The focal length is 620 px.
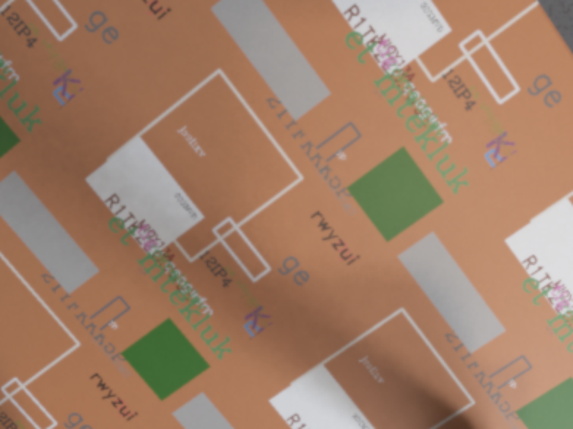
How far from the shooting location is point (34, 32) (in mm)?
143

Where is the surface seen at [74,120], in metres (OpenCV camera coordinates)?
(-0.049, -0.022, 0.146)

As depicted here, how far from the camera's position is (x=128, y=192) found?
0.487ft

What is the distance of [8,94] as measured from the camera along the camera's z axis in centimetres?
14.6

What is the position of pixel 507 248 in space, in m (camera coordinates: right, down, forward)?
(0.052, 0.008, 0.142)

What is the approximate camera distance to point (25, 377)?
0.531 feet

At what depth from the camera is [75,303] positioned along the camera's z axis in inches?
6.14

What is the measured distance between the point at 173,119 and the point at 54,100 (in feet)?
0.090

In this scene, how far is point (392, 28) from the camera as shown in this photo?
135 millimetres

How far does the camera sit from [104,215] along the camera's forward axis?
0.150 metres

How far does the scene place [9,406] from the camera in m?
0.164
